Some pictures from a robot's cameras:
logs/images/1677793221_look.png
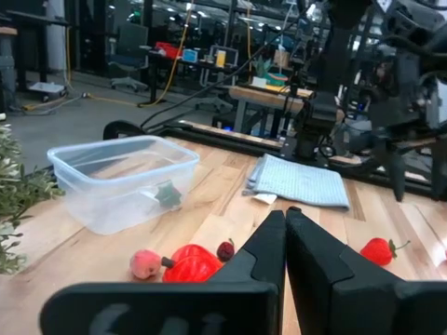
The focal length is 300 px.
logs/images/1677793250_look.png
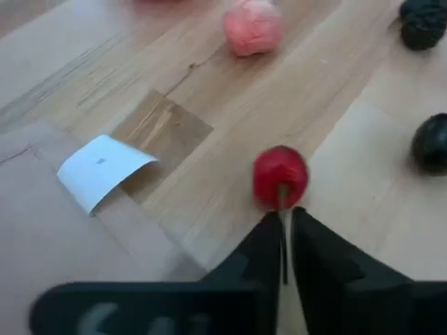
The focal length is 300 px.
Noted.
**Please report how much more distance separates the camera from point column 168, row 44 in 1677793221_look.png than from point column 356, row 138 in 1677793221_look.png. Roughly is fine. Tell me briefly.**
Roughly 428 centimeters farther from the camera.

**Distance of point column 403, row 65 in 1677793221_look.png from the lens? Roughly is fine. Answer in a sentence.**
The depth is 38 centimeters.

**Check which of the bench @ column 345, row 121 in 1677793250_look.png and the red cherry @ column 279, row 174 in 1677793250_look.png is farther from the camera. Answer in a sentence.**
The farther one is the bench.

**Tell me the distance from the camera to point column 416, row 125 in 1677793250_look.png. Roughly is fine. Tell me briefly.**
Close to 14 centimeters.

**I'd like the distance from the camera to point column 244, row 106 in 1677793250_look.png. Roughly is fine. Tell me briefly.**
Looks like 15 centimeters.

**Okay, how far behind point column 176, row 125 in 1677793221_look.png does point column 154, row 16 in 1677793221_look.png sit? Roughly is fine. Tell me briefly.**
by 395 centimeters

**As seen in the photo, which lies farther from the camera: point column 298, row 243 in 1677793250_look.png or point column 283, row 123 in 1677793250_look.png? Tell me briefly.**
point column 283, row 123 in 1677793250_look.png

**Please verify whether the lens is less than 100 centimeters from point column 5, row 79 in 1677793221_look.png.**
No

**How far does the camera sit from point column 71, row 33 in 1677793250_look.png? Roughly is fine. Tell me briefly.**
18 centimeters from the camera.

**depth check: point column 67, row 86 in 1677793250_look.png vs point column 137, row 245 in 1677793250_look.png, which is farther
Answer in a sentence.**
Point column 67, row 86 in 1677793250_look.png is farther.

